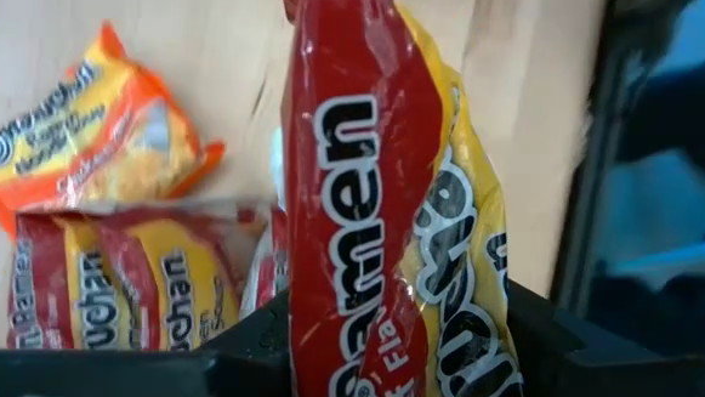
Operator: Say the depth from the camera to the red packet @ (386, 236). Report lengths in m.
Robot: about 0.061 m
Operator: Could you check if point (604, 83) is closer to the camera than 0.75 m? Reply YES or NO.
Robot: YES
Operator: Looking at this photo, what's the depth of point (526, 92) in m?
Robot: about 0.305 m
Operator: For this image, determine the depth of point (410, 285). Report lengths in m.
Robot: about 0.064 m
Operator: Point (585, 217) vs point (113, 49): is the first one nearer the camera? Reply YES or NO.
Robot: NO
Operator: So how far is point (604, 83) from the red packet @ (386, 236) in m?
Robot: about 0.323 m
